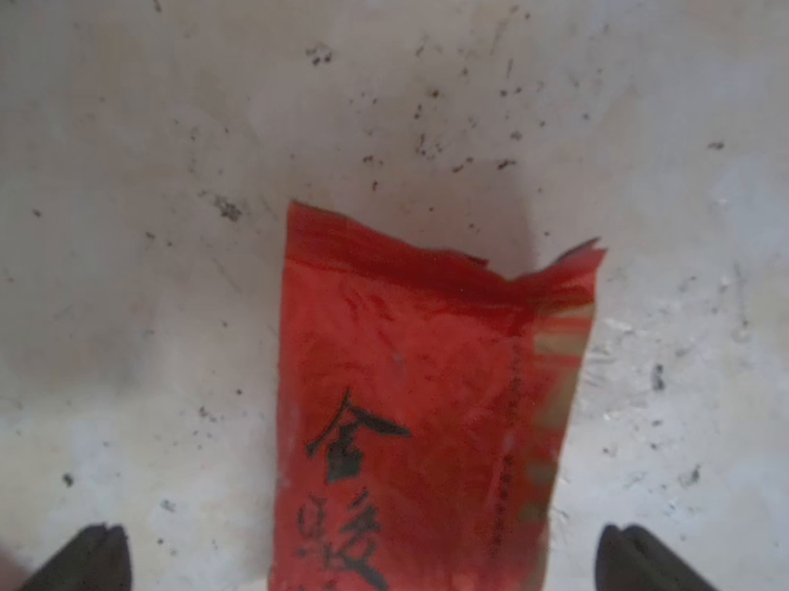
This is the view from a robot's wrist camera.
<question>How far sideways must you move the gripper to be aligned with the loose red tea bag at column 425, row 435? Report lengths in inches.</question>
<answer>right by 0.5 in</answer>
